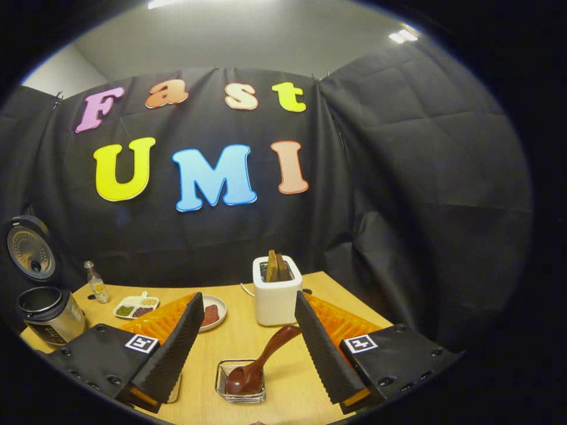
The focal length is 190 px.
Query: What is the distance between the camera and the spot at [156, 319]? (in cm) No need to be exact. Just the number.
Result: 8
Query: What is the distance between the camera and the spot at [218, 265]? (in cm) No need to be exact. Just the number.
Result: 83
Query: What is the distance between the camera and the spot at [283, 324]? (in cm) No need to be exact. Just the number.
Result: 44
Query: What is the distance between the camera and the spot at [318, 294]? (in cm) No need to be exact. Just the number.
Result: 59
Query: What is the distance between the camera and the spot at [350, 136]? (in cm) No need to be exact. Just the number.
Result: 92
